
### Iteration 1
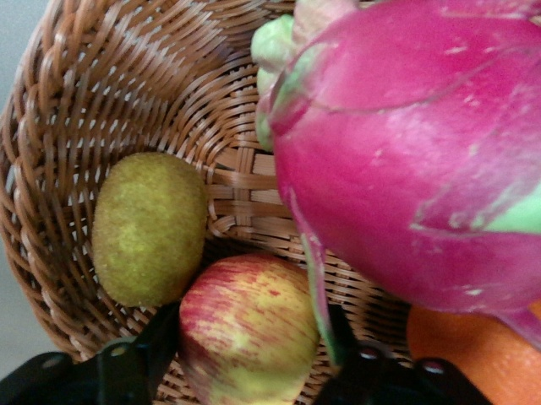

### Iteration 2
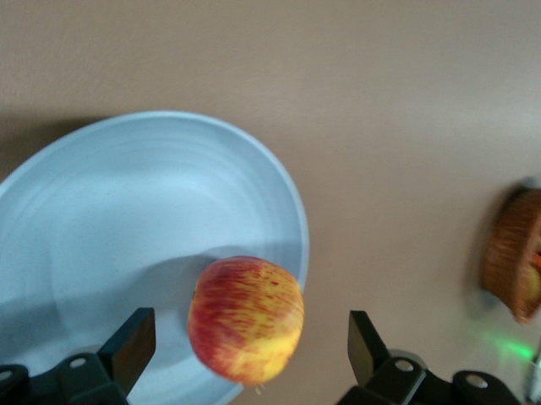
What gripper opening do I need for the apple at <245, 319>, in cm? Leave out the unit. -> 6.6
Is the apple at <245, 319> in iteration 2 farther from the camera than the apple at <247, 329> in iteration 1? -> Yes
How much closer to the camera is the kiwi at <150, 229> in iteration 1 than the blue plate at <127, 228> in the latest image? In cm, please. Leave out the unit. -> 7.0
